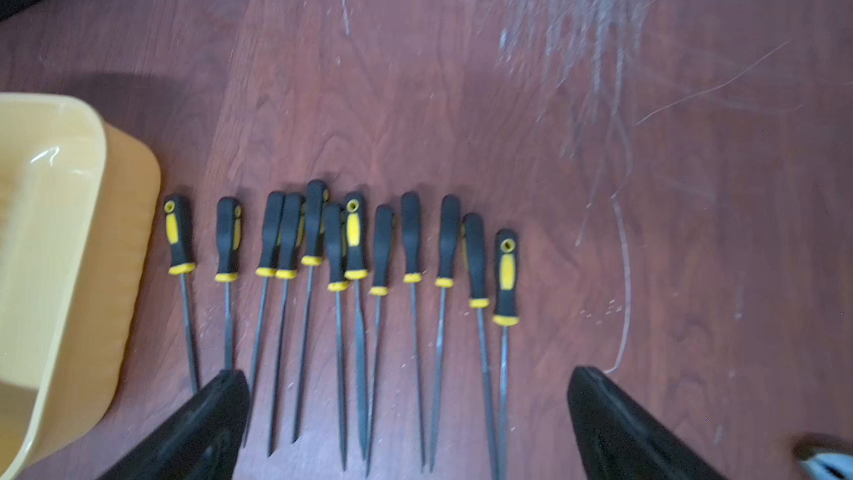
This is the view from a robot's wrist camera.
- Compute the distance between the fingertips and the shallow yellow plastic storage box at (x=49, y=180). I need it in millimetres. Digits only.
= 384
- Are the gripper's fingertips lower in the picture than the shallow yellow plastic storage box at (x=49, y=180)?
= yes
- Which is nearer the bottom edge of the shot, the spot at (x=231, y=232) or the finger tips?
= the finger tips
